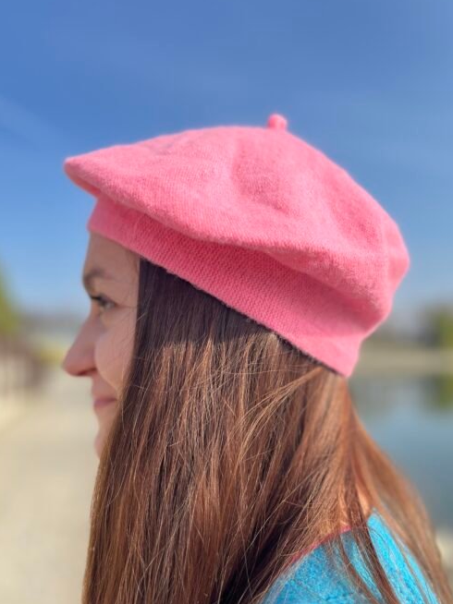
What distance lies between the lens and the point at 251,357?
121 centimetres

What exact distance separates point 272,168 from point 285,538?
761mm

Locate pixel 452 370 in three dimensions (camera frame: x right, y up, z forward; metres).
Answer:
(29.43, -8.95, 73.37)

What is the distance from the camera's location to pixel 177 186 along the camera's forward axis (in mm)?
1157

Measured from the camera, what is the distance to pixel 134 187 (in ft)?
3.88

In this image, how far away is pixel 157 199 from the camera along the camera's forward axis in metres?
1.15

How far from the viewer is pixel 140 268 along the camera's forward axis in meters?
1.30

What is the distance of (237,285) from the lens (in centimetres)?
120

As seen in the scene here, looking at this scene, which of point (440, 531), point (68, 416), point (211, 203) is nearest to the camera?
point (211, 203)

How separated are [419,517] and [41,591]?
13.7 ft

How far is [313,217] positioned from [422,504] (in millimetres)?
1144

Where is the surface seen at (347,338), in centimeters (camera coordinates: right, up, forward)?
(30, -9, 140)

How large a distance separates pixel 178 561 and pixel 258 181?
30.6 inches

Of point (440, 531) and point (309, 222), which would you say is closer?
point (309, 222)

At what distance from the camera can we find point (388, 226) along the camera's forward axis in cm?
137

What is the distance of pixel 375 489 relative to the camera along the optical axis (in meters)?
1.48

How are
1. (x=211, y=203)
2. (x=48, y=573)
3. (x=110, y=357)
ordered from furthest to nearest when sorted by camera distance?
(x=48, y=573) > (x=110, y=357) > (x=211, y=203)

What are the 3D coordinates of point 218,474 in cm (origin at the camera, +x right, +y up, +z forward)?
(-2, -34, 113)

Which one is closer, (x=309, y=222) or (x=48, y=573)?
(x=309, y=222)

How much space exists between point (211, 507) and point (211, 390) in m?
0.23

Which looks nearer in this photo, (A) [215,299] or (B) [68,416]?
(A) [215,299]

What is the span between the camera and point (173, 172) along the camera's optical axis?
3.90ft

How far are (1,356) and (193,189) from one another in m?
17.7
